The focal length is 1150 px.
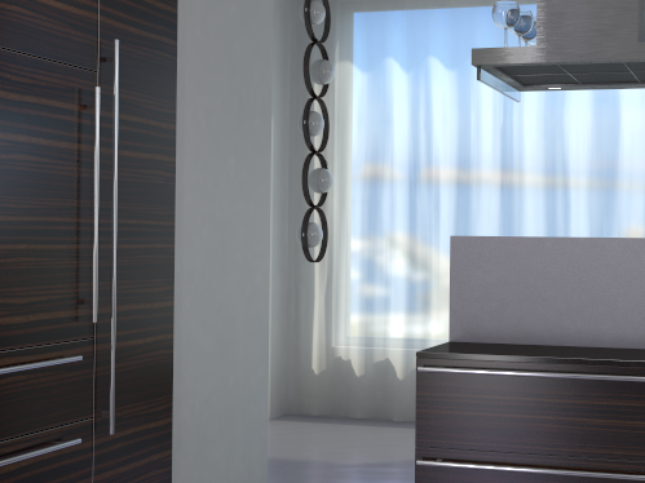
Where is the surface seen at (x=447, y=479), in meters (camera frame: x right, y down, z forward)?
(0.47, 0.90, 4.32)

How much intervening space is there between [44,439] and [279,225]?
13.9 ft

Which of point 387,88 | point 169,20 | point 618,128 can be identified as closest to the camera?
point 169,20

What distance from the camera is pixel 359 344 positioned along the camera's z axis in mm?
8050

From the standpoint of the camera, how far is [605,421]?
410cm

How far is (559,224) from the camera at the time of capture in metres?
7.57

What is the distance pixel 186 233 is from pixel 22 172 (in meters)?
1.27

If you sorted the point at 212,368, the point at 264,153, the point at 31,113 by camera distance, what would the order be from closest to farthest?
the point at 31,113
the point at 212,368
the point at 264,153

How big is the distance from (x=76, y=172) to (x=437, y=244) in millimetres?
3991

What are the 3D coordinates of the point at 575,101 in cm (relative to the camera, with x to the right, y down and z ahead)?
(169, -94, 753)

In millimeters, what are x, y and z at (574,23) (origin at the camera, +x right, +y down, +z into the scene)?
(1043, -904, 4671)

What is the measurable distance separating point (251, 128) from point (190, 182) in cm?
69

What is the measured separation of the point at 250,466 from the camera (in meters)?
5.83

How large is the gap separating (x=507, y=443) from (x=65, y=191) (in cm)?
186

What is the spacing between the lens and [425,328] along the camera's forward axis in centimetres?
794

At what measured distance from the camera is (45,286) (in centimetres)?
414

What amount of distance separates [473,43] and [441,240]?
1.38 m

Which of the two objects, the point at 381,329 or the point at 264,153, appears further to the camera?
the point at 381,329

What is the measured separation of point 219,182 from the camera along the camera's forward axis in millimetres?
5476

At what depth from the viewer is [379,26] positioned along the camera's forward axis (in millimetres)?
8052

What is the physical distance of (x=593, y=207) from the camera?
24.4 feet

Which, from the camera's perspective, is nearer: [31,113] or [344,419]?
[31,113]

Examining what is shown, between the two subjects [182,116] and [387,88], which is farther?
[387,88]
